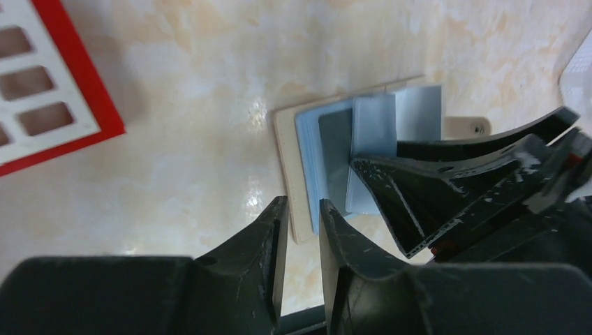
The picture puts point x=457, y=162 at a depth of 16.7 cm.
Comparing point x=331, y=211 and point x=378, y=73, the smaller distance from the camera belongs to point x=331, y=211.
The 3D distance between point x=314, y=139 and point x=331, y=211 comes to 10.2 cm.
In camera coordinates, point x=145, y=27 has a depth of 15.6 cm.
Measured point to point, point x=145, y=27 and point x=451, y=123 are 26.5 cm apart.
